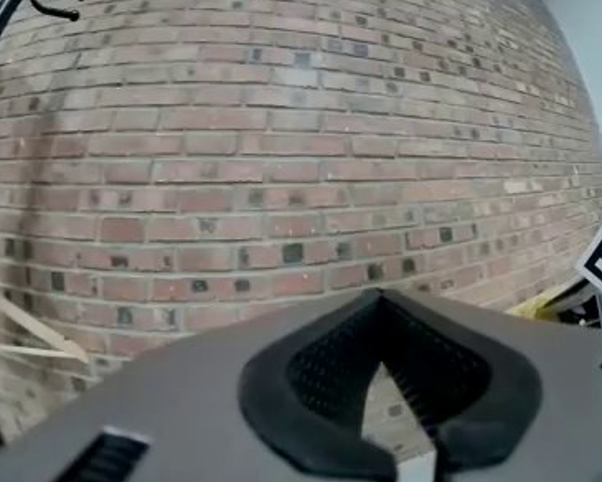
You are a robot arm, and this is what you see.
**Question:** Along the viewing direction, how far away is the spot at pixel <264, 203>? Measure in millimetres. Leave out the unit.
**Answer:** 525

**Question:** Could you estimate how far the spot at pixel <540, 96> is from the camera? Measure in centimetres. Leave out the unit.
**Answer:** 59.2

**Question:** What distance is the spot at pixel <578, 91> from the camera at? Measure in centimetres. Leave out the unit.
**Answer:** 62.5

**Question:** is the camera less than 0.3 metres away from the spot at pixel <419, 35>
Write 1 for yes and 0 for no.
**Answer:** 0

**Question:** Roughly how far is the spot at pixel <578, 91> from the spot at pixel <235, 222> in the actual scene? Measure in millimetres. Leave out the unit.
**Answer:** 1742

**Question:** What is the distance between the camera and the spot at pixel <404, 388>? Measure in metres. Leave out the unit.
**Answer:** 0.100

